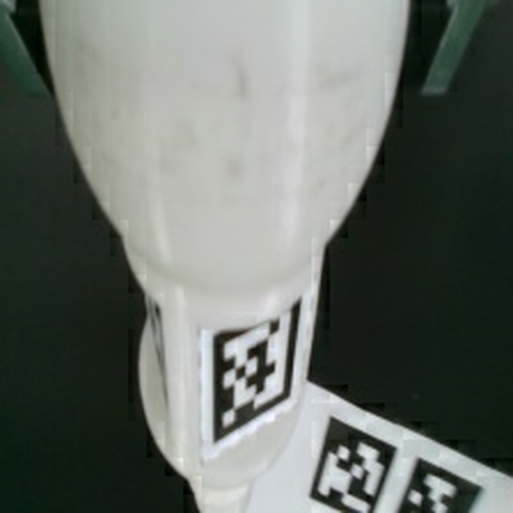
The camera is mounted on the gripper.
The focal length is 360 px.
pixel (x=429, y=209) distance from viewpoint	197 mm
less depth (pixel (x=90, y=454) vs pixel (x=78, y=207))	pixel (x=78, y=207)
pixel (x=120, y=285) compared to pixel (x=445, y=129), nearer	pixel (x=445, y=129)
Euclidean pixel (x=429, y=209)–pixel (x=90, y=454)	260 mm
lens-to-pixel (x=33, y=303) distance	247 mm
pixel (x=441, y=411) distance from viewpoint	235 mm
